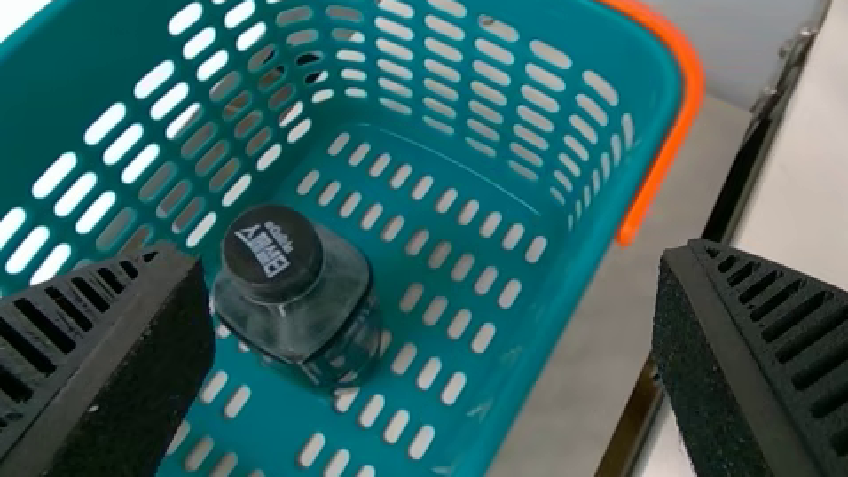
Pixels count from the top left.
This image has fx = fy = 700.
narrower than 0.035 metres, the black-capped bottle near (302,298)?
No.
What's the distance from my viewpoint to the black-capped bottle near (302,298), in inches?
About 12.0 inches.
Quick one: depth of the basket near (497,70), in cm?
About 41.3 centimetres.
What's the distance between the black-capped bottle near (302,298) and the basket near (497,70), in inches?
About 7.3 inches.
